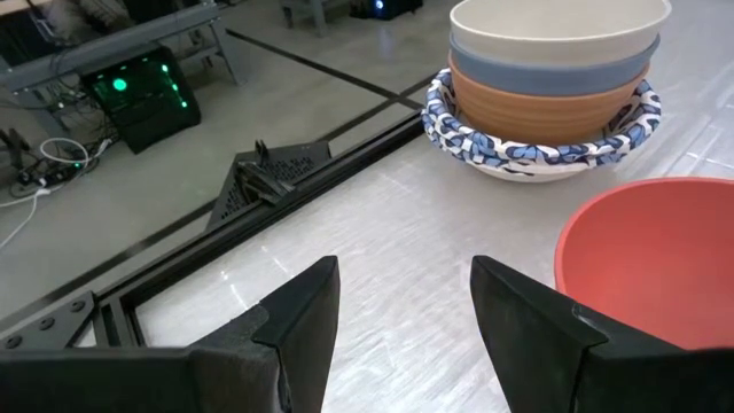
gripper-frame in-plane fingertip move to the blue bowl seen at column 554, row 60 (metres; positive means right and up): 0.11, 0.06
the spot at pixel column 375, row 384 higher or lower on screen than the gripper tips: lower
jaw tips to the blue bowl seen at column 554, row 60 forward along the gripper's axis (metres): 0.16
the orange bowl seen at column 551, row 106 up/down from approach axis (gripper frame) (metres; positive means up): 0.03
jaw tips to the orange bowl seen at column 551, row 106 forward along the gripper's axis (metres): 0.17
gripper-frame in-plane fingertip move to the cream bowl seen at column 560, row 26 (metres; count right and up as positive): 0.16, 0.09
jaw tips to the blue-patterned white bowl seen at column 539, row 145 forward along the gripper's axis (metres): 0.18
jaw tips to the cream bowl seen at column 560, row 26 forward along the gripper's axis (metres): 0.27
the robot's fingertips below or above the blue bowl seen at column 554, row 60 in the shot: below
